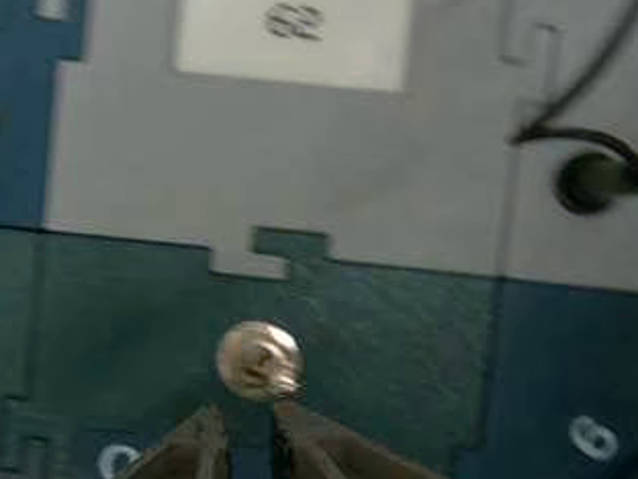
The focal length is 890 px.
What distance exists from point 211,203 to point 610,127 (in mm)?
86

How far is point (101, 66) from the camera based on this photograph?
0.622 ft

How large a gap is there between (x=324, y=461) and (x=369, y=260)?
89 mm

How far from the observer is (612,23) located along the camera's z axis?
0.654 feet

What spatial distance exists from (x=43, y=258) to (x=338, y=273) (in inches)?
2.53

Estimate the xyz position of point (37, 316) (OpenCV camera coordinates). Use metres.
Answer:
(-0.062, 0.017, 0.188)

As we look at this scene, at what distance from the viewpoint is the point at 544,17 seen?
198 millimetres

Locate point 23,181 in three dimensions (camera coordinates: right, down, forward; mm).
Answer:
(-65, -13, 188)

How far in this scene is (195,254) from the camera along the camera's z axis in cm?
19.2

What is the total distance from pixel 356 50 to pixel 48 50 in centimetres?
6.7

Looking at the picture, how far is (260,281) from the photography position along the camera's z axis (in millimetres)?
193

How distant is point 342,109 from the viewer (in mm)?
195

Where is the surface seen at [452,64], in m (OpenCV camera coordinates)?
(0.027, -0.037, 0.197)

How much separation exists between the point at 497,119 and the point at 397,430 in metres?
0.07

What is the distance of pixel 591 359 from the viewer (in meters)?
0.20

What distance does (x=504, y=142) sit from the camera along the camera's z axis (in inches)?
7.78

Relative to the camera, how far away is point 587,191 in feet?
0.63

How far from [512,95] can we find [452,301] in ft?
0.15
